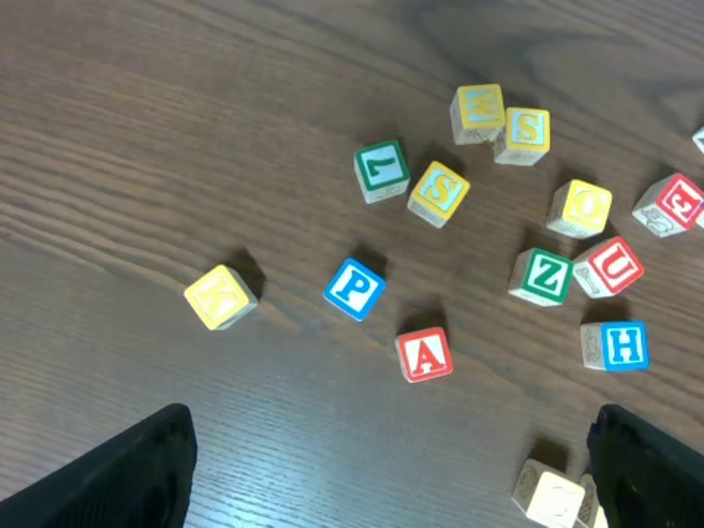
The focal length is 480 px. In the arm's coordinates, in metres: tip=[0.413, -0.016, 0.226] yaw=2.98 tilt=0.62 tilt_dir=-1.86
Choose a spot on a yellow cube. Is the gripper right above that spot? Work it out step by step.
Yellow cube: pixel (439, 192)
Spot straight below the gripper: (356, 368)
Offset right in the picture ≈ 0.051 m
Offset up in the picture ≈ 0.115 m
Picture right, in the arm's axes = (cos(yaw), sin(yaw)) = (cos(2.98), sin(2.98)) = (-0.987, 0.161)
Picture up, in the arm's axes = (-sin(yaw), cos(yaw)) = (-0.161, -0.987)
Move = offset right × picture right + offset up × picture up = 0.051 × (-0.987, 0.161) + 0.115 × (-0.161, -0.987) = (-0.069, -0.105) m
Target = tip + move = (0.413, -0.016) + (-0.069, -0.105) = (0.344, -0.121) m
Distance to move = √((-0.069)² + (-0.105)²) = 0.126 m
Lined up (within 0.02 m)? 0.126 ≥ 0.02, so no
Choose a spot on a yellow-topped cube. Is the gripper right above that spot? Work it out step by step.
Yellow-topped cube: pixel (478, 112)
Spot straight below the gripper: (356, 368)
Offset right in the picture ≈ 0.078 m
Offset up in the picture ≈ 0.173 m
Picture right, in the arm's axes = (cos(yaw), sin(yaw)) = (cos(2.98), sin(2.98)) = (-0.987, 0.161)
Picture up, in the arm's axes = (-sin(yaw), cos(yaw)) = (-0.161, -0.987)
Move = offset right × picture right + offset up × picture up = 0.078 × (-0.987, 0.161) + 0.173 × (-0.161, -0.987) = (-0.105, -0.158) m
Target = tip + move = (0.413, -0.016) + (-0.105, -0.158) = (0.308, -0.174) m
Distance to move = √((-0.105)² + (-0.158)²) = 0.190 m
Lined up (within 0.02 m)? 0.190 ≥ 0.02, so no
